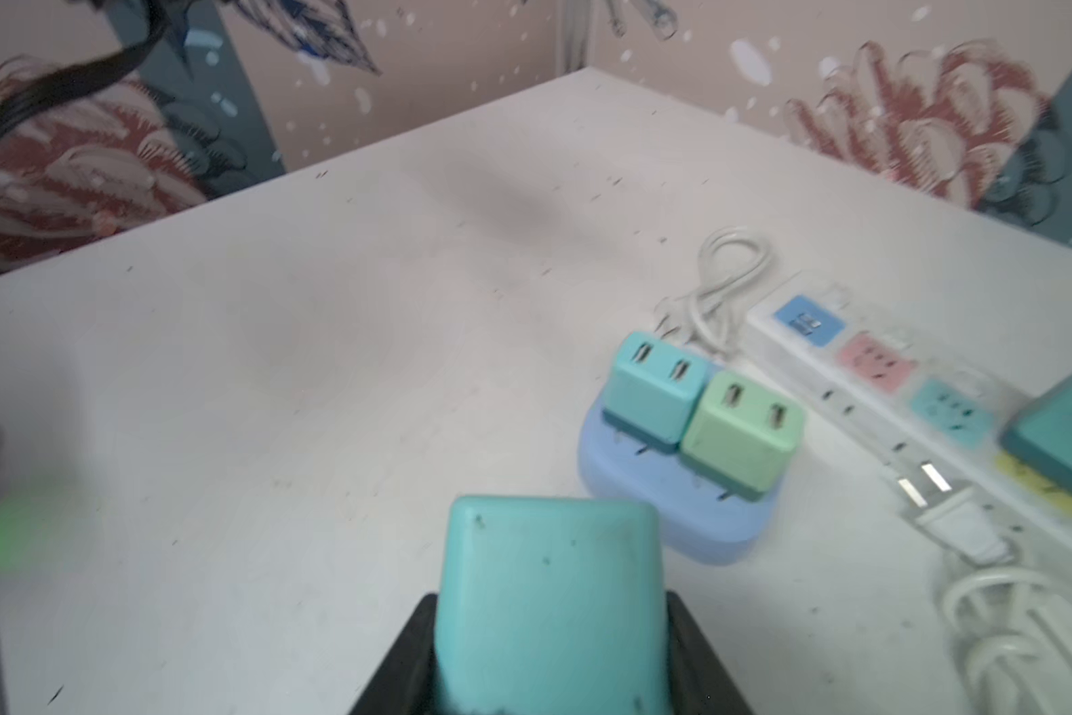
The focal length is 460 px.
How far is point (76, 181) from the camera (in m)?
0.41
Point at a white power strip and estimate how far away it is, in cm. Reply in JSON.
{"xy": [906, 396], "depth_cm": 25.9}
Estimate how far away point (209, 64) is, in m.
0.44
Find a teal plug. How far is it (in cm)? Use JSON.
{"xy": [658, 373], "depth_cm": 20.3}
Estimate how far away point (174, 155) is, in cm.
45.2
